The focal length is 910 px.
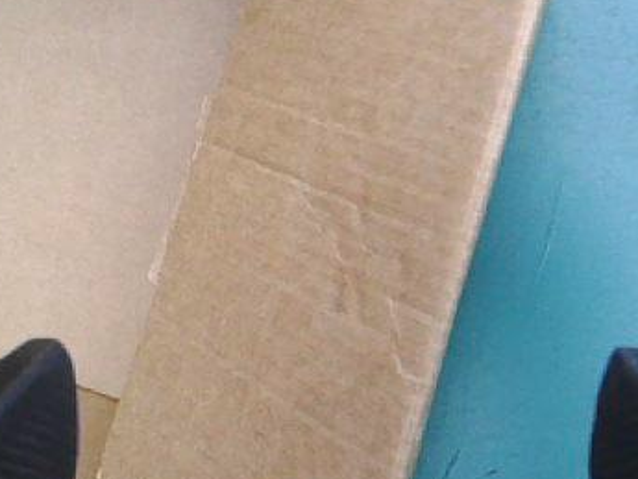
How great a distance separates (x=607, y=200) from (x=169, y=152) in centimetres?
15.0

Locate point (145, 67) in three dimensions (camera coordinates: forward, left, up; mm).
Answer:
(322, 62, 61)

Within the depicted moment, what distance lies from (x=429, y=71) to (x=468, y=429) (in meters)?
0.15

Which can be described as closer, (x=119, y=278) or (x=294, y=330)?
(x=294, y=330)

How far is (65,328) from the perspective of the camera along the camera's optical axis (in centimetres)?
33.5

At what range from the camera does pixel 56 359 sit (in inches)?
4.45

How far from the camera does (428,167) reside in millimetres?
201

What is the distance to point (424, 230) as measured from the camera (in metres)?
0.20

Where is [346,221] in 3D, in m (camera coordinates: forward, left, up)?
(0.216, -0.007, 0.004)

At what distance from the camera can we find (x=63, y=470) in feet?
0.39

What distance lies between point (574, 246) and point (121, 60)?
169 mm

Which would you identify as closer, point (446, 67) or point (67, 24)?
point (446, 67)

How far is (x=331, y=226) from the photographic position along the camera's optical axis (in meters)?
0.22

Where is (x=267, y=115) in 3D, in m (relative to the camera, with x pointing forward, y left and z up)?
(0.242, 0.014, 0.033)

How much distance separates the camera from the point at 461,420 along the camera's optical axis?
12.15 inches

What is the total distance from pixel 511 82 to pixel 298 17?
73 mm

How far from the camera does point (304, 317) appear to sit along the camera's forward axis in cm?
22.1

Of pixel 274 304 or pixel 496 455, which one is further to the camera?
pixel 496 455

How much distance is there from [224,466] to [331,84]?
0.10 meters

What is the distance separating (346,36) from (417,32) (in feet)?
0.07

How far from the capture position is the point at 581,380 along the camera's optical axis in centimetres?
30.0
